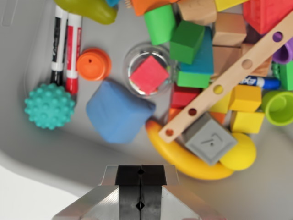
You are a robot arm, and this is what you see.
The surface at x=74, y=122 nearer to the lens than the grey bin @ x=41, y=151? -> no
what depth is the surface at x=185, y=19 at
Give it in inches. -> Depth: 12.4 in.
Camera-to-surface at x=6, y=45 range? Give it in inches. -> That's 11.3 in.
